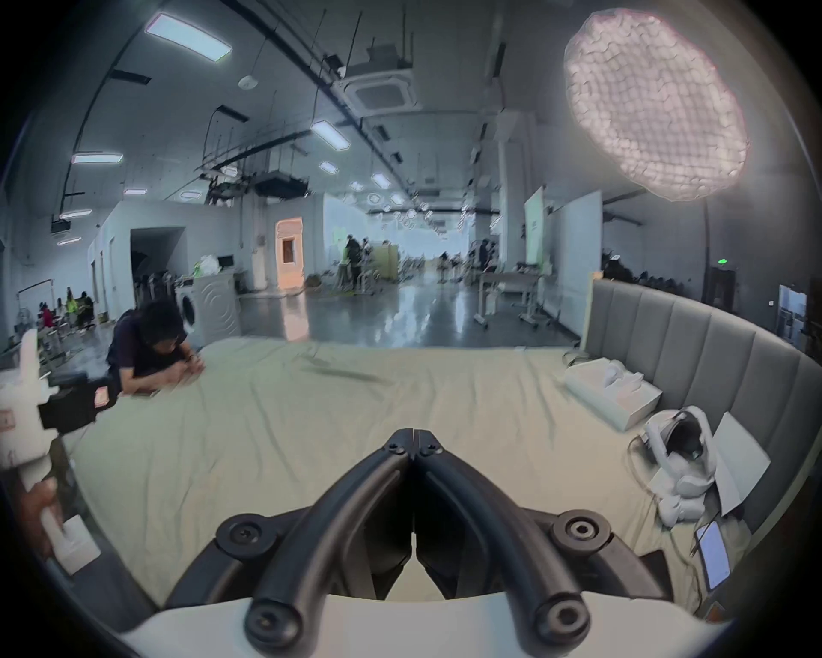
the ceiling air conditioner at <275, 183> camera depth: 524 centimetres
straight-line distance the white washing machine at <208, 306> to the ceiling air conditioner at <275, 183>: 514 centimetres
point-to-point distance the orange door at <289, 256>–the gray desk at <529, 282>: 710 centimetres
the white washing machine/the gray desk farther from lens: the gray desk
